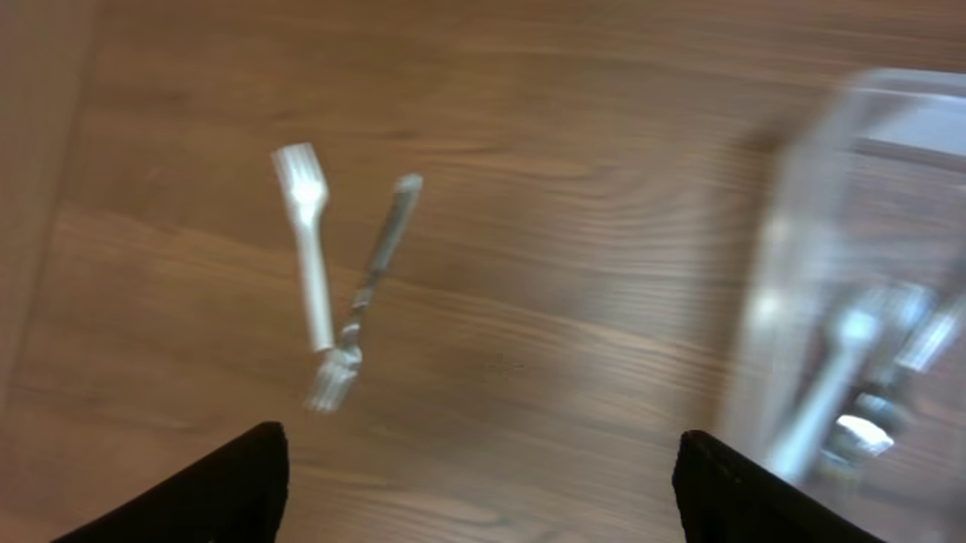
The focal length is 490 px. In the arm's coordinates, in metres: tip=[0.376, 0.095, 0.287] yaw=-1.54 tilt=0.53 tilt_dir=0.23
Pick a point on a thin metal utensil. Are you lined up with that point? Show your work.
Thin metal utensil: at (343, 359)
Where the gripper would land: (526, 340)
Offset right in the image ≈ -0.152 m
Offset up in the image ≈ -0.018 m
Image right, in the arm's axes = (cos(yaw), sin(yaw)) = (cos(-1.54), sin(-1.54)) = (0.031, -1.000)
Image up, in the arm's axes = (-sin(yaw), cos(yaw)) = (1.000, 0.031)
Move = offset right × image right + offset up × image up = -0.152 × (0.031, -1.000) + (-0.018) × (1.000, 0.031) = (-0.023, 0.151) m
Target = tip + move = (0.376, 0.095) + (-0.023, 0.151) = (0.353, 0.246) m
Distance to move = √((-0.023)² + 0.151²) = 0.153 m
Lined up (within 0.02 m)? 0.153 ≥ 0.02, so no
